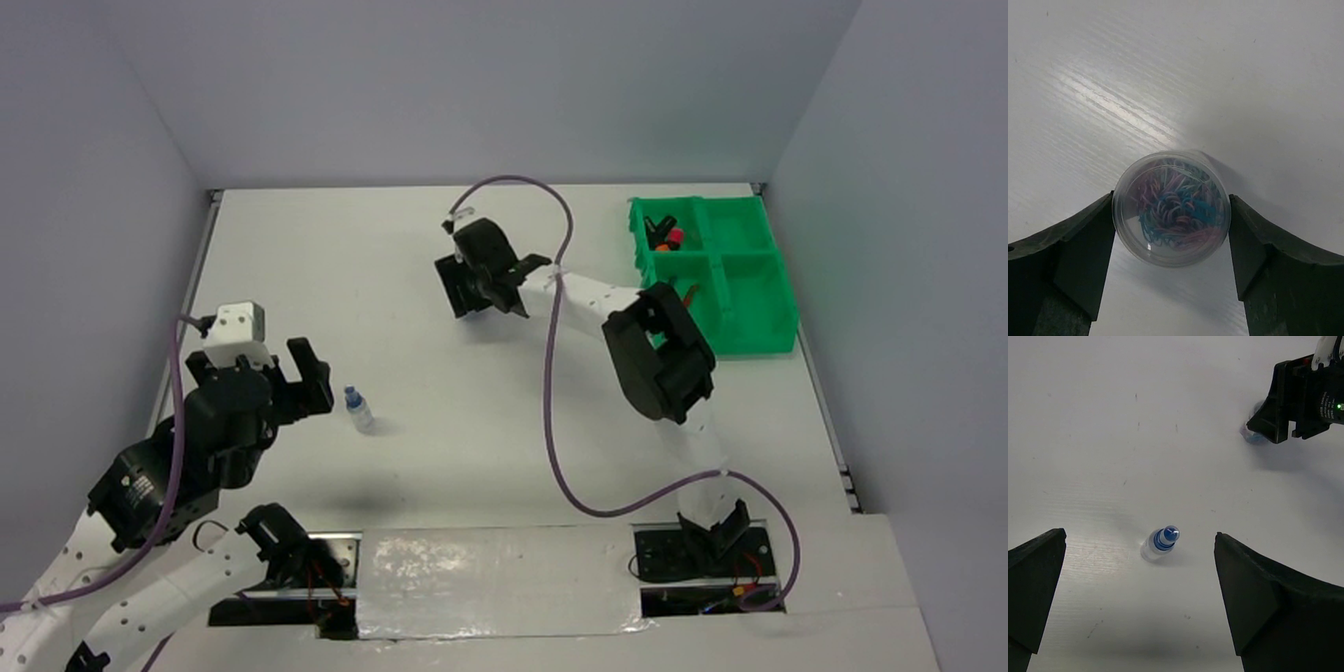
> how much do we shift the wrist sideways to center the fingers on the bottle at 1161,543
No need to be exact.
right by 0.02m
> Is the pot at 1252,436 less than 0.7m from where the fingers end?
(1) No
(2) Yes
(2)
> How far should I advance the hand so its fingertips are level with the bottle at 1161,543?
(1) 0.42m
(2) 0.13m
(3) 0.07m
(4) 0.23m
(3)
